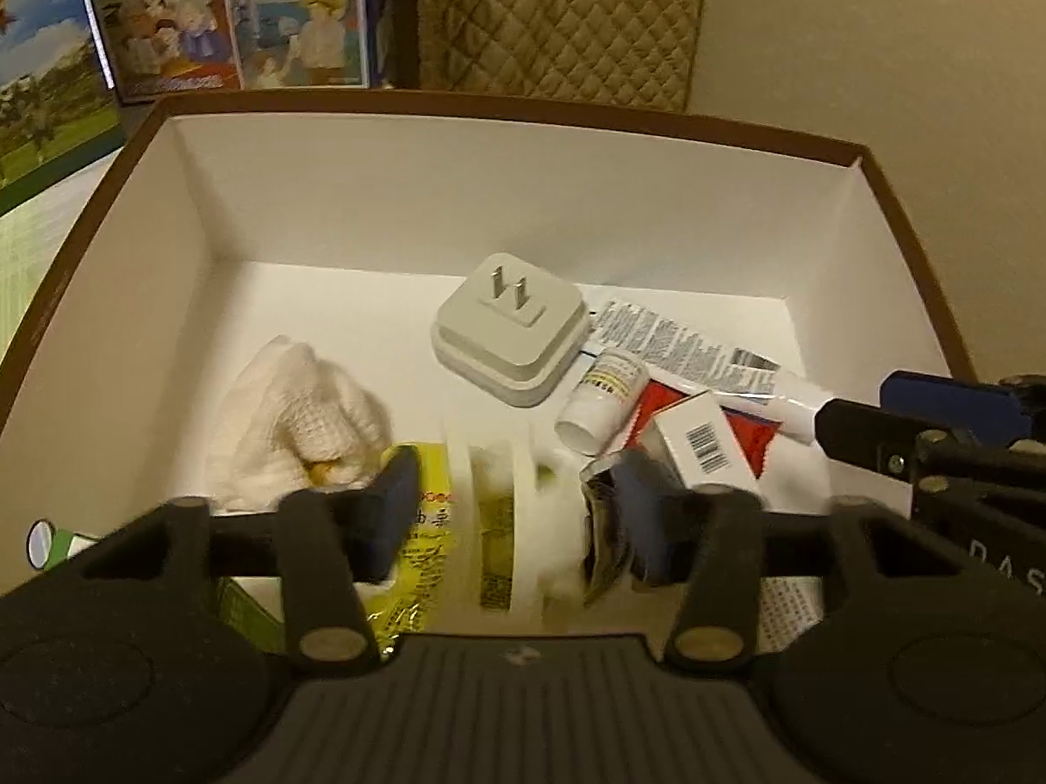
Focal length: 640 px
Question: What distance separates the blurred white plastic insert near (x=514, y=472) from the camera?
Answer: 10.8 in

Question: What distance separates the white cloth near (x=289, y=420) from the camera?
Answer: 9.1 in

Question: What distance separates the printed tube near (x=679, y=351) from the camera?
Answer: 12.7 in

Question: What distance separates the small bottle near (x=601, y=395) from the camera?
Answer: 11.3 in

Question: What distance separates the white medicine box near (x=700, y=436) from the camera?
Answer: 9.3 in

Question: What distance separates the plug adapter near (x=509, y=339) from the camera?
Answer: 11.6 in

